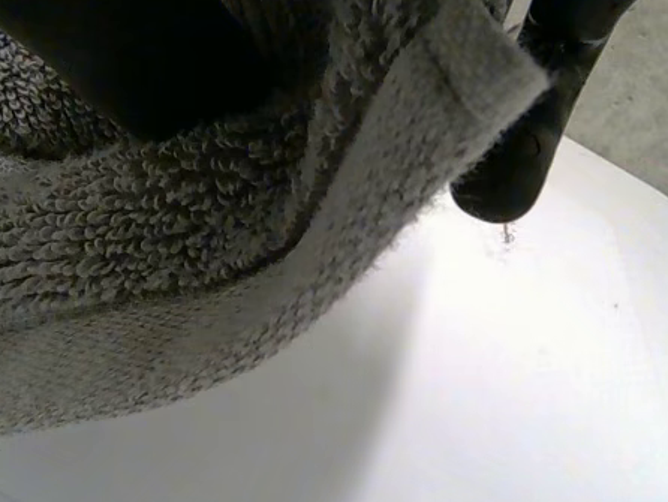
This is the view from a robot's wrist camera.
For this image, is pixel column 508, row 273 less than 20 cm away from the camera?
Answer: No.
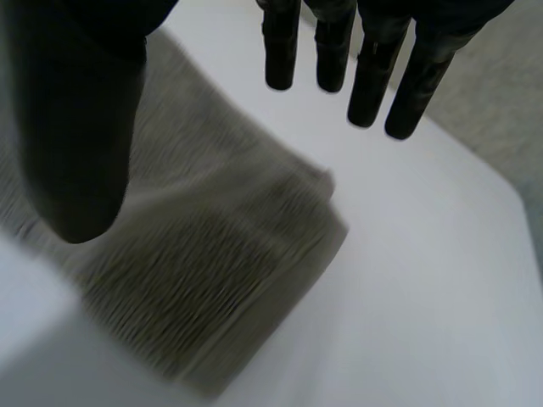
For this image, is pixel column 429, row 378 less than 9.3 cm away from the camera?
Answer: No.
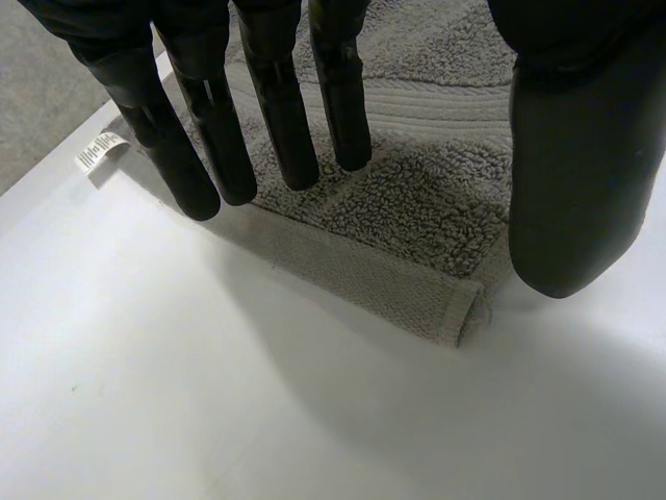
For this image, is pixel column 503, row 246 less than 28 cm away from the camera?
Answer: Yes.
